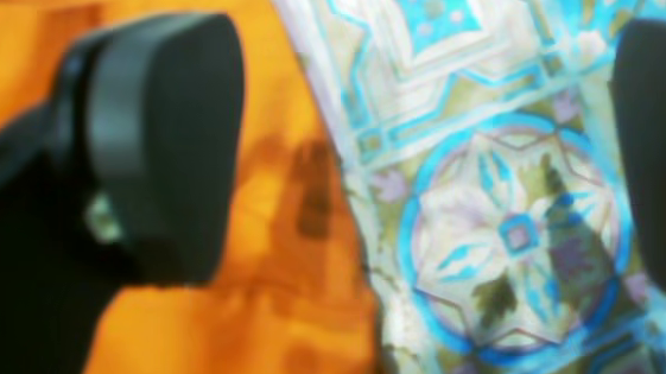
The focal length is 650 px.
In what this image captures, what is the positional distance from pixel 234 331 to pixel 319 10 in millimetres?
112

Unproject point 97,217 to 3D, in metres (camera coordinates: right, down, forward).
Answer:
(-0.027, 0.003, 0.082)

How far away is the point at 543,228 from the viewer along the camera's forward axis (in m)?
0.237

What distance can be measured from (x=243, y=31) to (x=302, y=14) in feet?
0.072

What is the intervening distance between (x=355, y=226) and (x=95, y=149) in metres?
0.157

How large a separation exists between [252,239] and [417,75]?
0.081 meters

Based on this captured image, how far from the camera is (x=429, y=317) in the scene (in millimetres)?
234

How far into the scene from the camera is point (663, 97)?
8.4cm

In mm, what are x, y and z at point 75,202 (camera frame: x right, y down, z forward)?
(-29, 1, 80)

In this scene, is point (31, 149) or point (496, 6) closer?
point (31, 149)

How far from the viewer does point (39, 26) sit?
0.206 metres

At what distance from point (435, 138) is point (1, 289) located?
0.178 m

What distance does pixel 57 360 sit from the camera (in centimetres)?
8.1

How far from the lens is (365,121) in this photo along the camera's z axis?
231mm

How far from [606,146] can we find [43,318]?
21.4 cm

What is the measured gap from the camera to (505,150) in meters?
0.236

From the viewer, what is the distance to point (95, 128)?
2.98 inches

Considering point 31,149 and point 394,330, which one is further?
point 394,330

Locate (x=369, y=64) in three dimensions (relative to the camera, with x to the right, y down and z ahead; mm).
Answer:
(14, -44, 231)

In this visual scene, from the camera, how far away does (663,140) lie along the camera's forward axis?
8.4 cm
